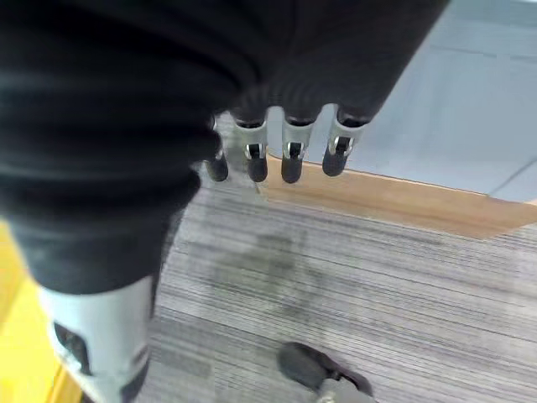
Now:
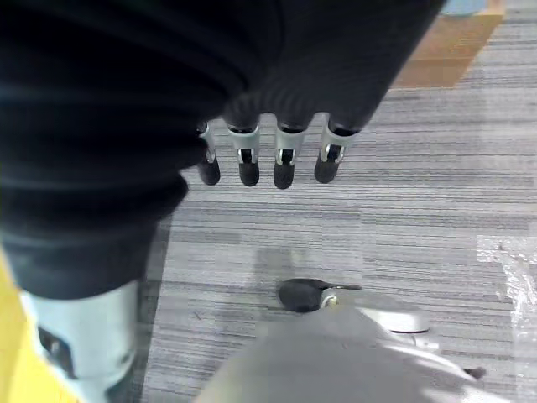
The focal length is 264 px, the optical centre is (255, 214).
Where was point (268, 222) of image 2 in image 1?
[215, 346]
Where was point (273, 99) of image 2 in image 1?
on the gripper
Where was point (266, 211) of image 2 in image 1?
[217, 332]
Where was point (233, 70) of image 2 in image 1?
on the gripper
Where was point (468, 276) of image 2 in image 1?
out of view
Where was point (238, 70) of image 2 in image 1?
on the gripper
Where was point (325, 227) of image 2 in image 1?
[274, 374]
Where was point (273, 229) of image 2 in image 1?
[219, 357]
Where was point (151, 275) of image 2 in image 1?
hidden
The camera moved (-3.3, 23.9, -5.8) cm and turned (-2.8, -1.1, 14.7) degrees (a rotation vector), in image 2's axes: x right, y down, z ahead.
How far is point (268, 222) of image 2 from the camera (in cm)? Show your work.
In image 1: (215, 346)
Lens distortion: small
Without the rotation = (215, 346) rotated by (2.8, 1.1, -14.7) degrees = (253, 335)
Shift in y = 335 - 222 = 113 px
Pixels from centre = 335 - 214 = 121 px
Depth = (focal length * move down - pixels from centre * move ahead) / shift = (264 * 23.9 - 121 * (-5.8)) / 113 = (6309.6 - (-701.8)) / 113 = 7011.4 / 113 = 62.0 cm
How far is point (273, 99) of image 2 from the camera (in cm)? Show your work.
In image 1: it moves with the camera, so can't triangulate
Depth: about 8.7 cm
